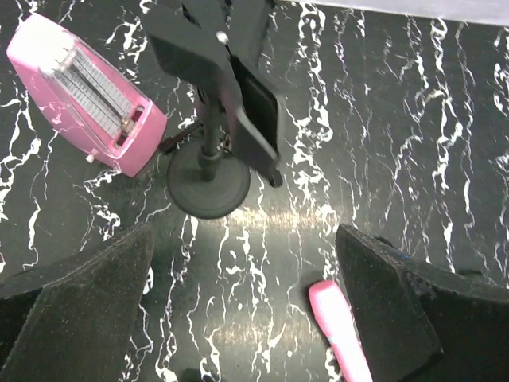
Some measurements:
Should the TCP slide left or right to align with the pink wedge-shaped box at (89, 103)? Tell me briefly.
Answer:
Left, that's it.
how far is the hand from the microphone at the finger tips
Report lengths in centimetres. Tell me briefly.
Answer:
Roughly 28.2 cm.
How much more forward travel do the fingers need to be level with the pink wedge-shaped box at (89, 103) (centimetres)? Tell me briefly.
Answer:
15.4 cm forward.
